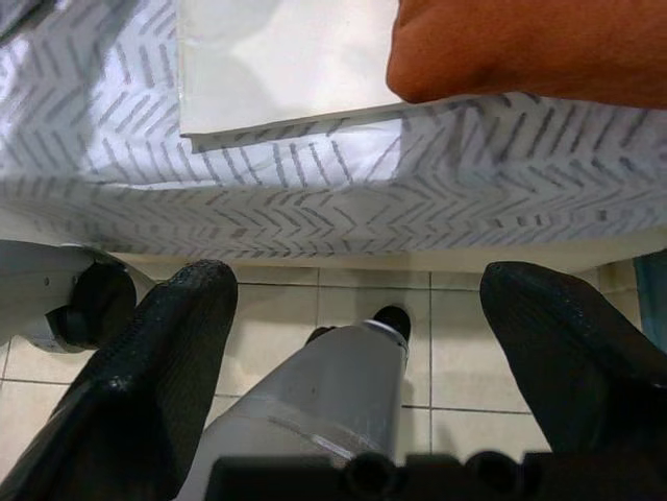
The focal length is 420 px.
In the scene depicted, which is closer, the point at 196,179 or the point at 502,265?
the point at 502,265

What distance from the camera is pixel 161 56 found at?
0.29m

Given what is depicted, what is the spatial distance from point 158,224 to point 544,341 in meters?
0.37

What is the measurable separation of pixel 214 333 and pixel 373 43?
25.0cm

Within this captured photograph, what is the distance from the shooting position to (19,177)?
12.45 inches

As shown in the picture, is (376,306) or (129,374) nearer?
(129,374)

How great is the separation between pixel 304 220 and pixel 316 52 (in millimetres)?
129

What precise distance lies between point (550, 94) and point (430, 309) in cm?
52.7

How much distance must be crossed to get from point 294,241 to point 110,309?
0.18m

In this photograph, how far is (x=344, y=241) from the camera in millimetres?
399

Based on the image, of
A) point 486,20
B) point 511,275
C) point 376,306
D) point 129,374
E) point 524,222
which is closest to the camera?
point 129,374

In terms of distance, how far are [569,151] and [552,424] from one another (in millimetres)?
236

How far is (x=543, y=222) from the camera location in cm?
34.4

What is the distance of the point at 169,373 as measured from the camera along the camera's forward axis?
6.3 centimetres

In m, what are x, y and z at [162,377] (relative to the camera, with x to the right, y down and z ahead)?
(-0.025, 0.019, 0.061)

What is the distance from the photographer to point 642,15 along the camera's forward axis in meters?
0.16

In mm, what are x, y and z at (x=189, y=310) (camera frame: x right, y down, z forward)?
(-25, 11, 73)

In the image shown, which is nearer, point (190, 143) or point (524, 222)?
point (190, 143)

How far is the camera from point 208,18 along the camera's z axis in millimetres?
290

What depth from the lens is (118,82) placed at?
29.2 cm

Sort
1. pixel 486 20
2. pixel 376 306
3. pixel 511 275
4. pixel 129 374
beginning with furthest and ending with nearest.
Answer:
pixel 376 306
pixel 486 20
pixel 511 275
pixel 129 374

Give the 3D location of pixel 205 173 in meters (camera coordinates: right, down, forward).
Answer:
(-0.092, -0.053, 0.297)

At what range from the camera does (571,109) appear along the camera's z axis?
10.18 inches
